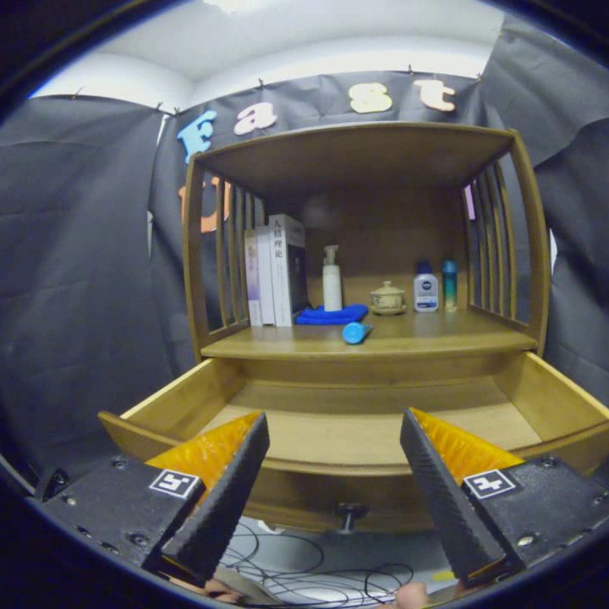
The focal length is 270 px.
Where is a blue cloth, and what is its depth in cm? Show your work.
Location: (315, 315)
Edge pixels: (297, 316), (365, 314)
Span in pixels = √((365 - 297)² + (316 - 314)²) = 68 px
Physical span ≈ 14.7 cm
Distance from the camera = focal length × physical span / span in pixels = 270 × 14.7 / 68 = 58.4 cm
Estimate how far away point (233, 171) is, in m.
0.444
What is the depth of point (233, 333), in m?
0.507
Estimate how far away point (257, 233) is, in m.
0.542
